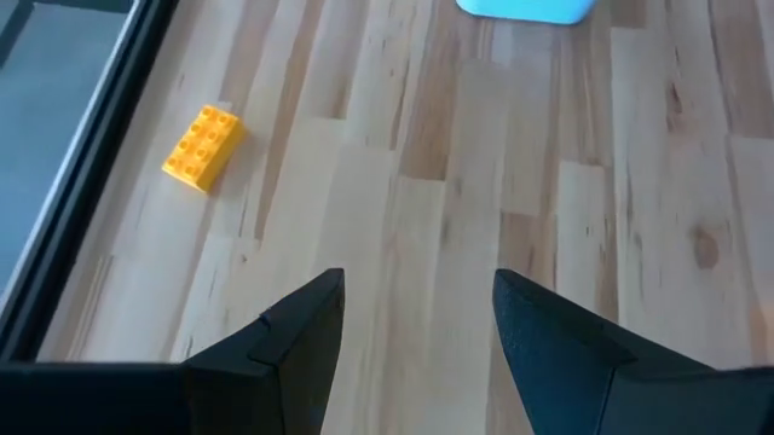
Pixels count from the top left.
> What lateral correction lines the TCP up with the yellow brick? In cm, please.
Around 16.0 cm to the left.
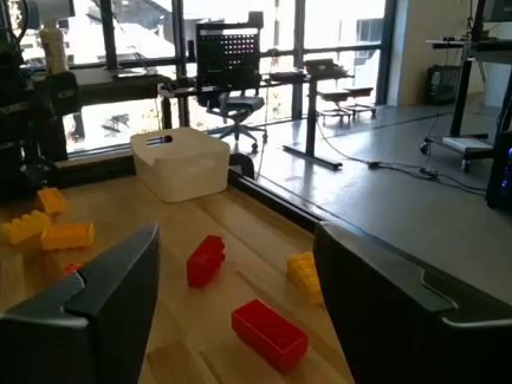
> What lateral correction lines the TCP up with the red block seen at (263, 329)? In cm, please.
Around 3.9 cm to the right.
